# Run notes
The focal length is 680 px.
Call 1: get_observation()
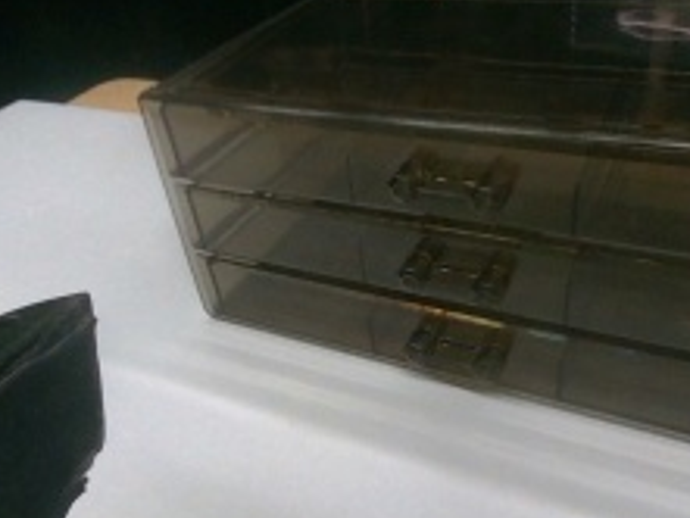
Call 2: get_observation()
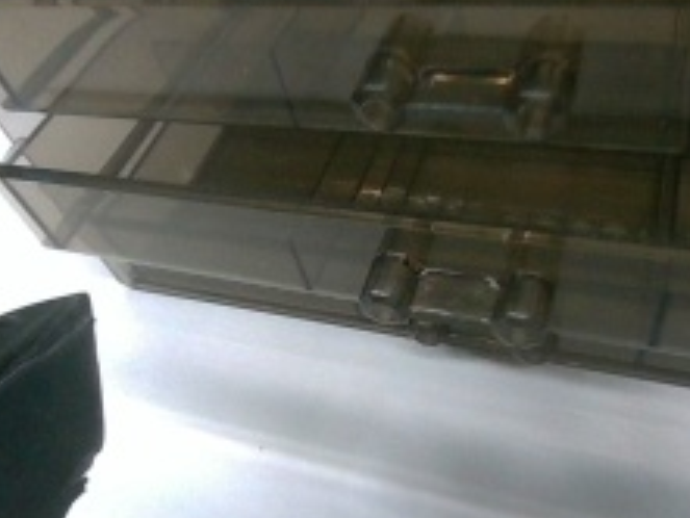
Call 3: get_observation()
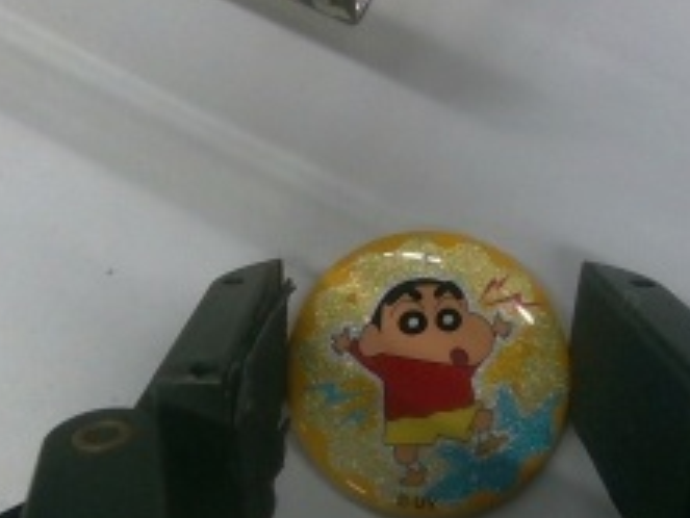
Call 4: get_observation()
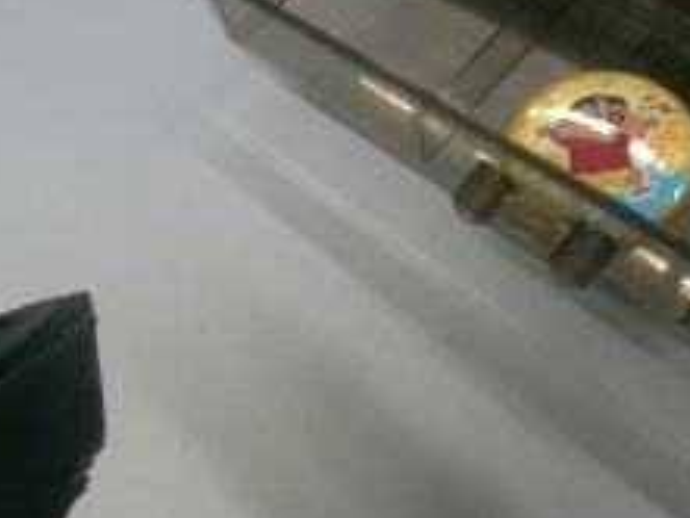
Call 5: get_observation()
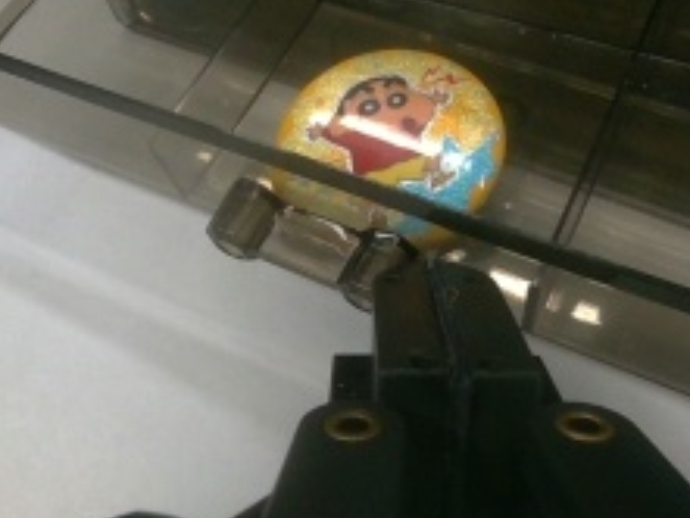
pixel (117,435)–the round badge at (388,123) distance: 9.3cm
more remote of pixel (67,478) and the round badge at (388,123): pixel (67,478)
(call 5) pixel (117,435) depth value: 14.9cm
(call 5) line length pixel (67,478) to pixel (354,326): 7.1cm
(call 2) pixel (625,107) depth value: 10.7cm
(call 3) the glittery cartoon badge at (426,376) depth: 8.8cm
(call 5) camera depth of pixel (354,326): 15.5cm
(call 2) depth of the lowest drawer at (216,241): 16.2cm
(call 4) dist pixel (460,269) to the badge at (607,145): 5.3cm
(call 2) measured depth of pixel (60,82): 15.0cm
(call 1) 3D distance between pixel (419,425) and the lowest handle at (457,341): 3.2cm
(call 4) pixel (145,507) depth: 17.1cm
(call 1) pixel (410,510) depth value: 20.9cm
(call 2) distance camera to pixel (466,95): 11.0cm
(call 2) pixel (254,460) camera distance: 17.0cm
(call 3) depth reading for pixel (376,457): 8.7cm
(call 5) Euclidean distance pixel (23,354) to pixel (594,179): 14.3cm
